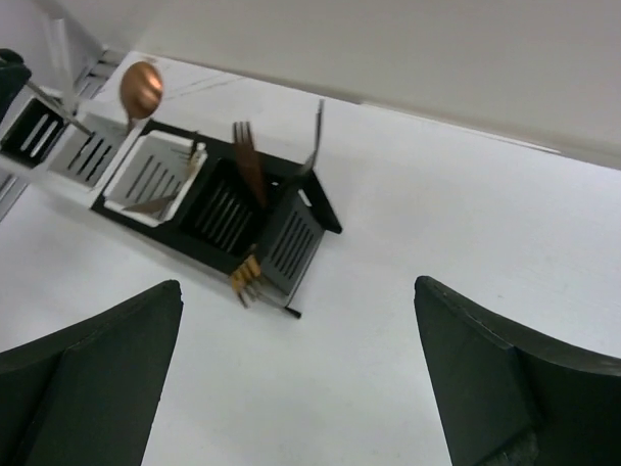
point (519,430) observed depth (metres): 0.07
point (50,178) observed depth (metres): 0.40
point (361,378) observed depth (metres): 0.37
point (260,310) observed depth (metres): 0.43
